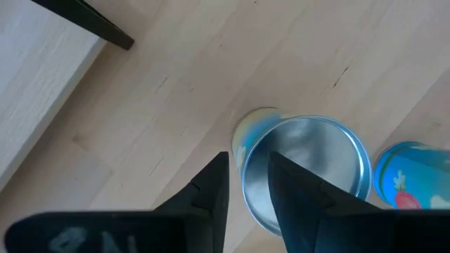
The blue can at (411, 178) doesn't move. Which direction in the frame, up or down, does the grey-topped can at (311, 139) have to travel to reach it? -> down
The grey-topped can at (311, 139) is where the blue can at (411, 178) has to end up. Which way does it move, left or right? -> left
